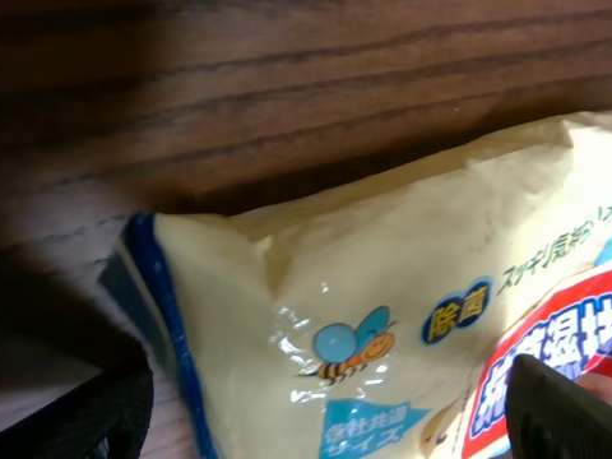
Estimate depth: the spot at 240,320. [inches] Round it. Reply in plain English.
The depth of the spot at 240,320 is 3 in.
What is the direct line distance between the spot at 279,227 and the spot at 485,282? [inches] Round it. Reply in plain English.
Going straight from the spot at 279,227 to the spot at 485,282 covers 2 in.
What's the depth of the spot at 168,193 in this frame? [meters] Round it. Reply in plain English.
The z-distance from the camera to the spot at 168,193 is 0.08 m.
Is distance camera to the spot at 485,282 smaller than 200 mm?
Yes
